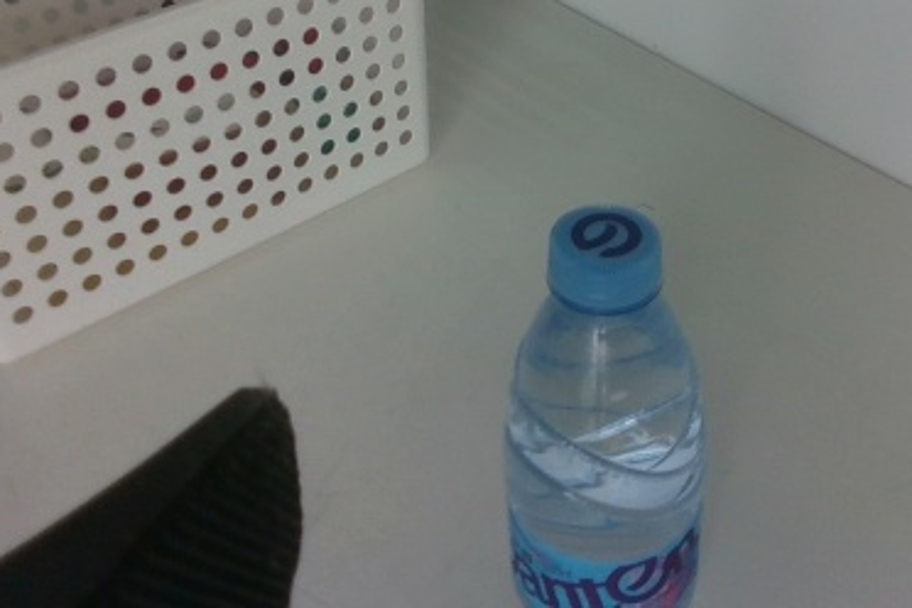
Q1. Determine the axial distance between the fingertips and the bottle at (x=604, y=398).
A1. The bottle at (x=604, y=398) is 15.8 cm ahead.

